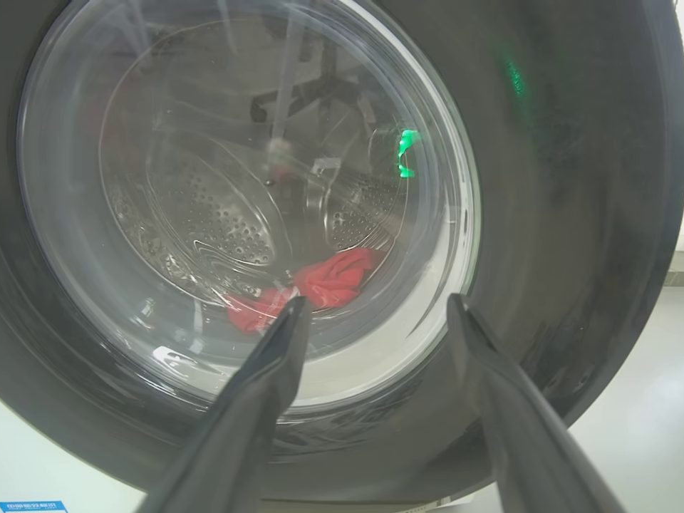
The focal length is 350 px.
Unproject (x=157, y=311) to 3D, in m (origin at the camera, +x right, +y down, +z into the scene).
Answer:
(-0.172, 0.052, 0.341)

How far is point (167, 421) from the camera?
0.315 metres

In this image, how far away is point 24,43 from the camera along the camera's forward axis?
0.709 feet

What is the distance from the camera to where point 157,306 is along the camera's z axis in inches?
13.51

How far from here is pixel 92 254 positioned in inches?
12.05

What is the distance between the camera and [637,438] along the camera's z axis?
2.008ft

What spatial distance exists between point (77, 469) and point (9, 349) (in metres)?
0.171

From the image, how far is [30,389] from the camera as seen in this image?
283mm

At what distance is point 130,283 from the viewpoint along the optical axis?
0.331m

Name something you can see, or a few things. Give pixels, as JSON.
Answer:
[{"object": "clothes", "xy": [332, 278]}, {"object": "steel drum", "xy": [221, 228]}]

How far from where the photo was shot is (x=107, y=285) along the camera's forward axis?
317 millimetres

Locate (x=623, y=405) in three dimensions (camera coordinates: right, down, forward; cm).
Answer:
(60.7, 32.5, 68.9)

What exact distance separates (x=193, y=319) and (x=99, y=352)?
7.8cm
